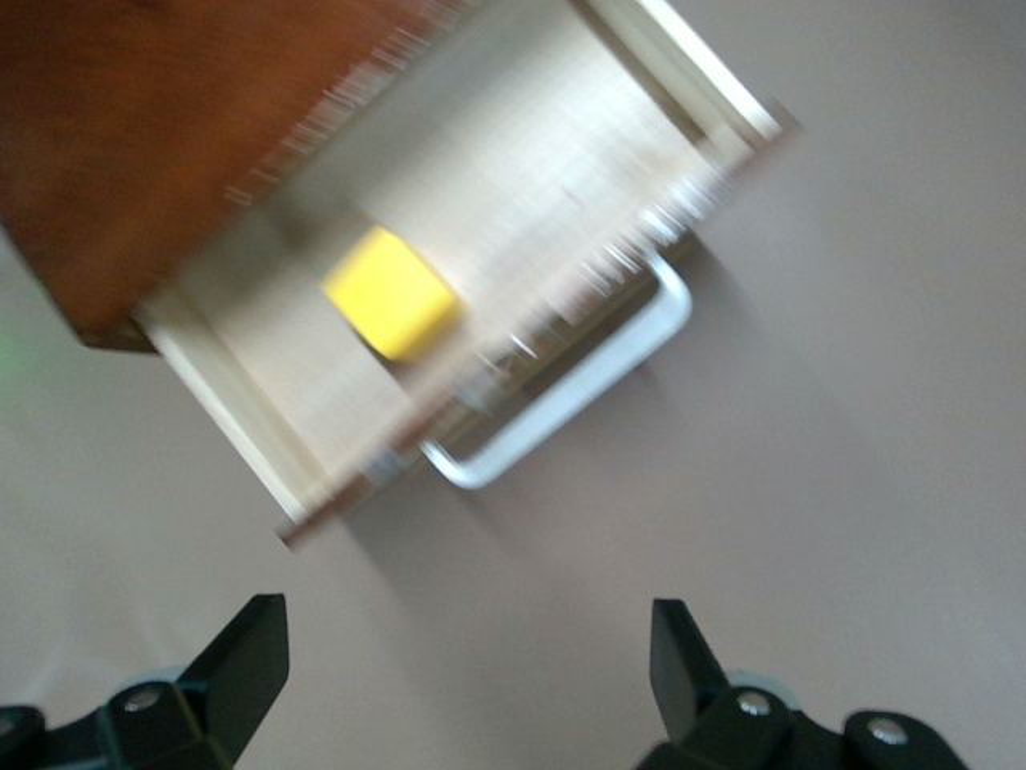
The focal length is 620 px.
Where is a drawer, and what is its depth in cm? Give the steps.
Location: (557, 143)
Edge pixels: (227, 435), (691, 30)
Span in pixels = √((691 − 227)² + (435 − 30)²) = 616 px
Physical span ≈ 32.9 cm
Depth = focal length × physical span / span in pixels = 620 × 32.9 / 616 = 33.1 cm
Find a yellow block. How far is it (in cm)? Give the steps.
Location: (382, 284)
Edge pixels: (358, 330), (426, 262)
Span in pixels = √((426 − 358)² + (330 − 262)²) = 96 px
Physical span ≈ 5.2 cm
Depth = focal length × physical span / span in pixels = 620 × 5.2 / 96 = 33.6 cm
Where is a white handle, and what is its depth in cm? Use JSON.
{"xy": [664, 316], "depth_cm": 37.6}
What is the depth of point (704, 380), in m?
0.463
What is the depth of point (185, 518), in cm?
52.6
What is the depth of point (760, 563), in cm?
45.6
